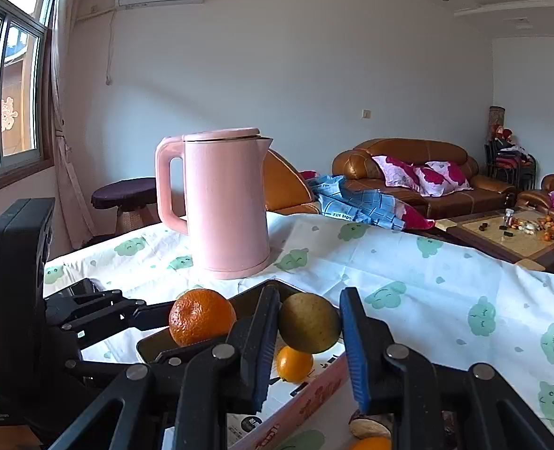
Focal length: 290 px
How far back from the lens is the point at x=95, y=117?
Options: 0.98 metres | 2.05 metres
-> 2.05 metres
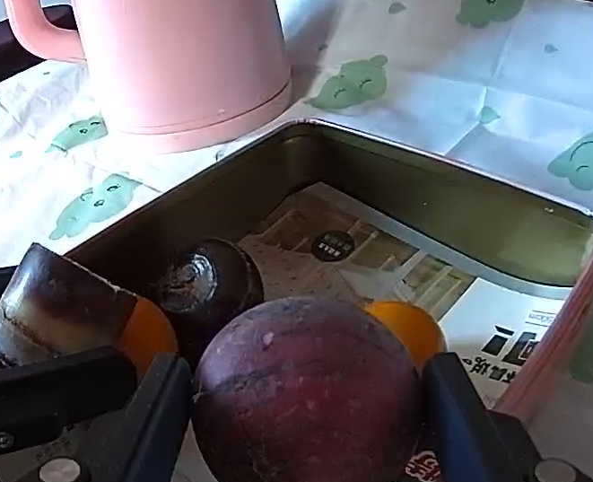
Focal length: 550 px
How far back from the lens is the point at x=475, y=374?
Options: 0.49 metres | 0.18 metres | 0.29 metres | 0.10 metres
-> 0.18 metres
